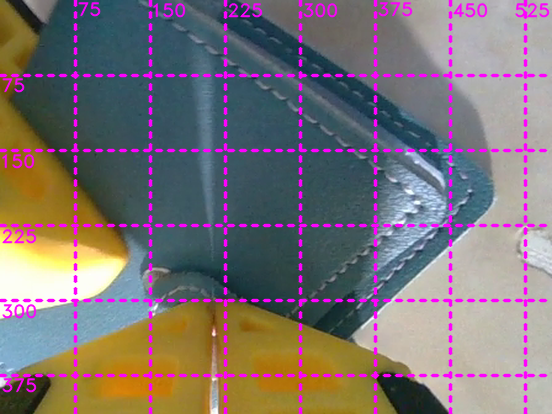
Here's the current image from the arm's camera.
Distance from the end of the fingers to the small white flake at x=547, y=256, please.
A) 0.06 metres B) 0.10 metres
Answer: A)
